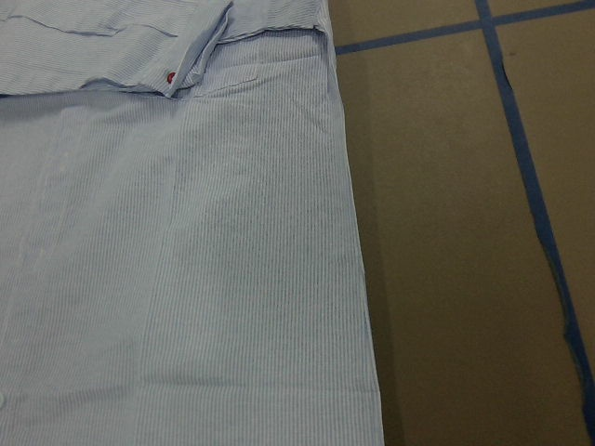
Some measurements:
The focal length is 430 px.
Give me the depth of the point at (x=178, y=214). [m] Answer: 0.344 meters from the camera.
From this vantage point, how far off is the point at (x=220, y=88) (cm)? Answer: Estimated at 38.6 centimeters.
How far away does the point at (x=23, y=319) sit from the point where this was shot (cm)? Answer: Estimated at 33.4 centimeters.
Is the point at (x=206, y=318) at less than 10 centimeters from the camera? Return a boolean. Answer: false
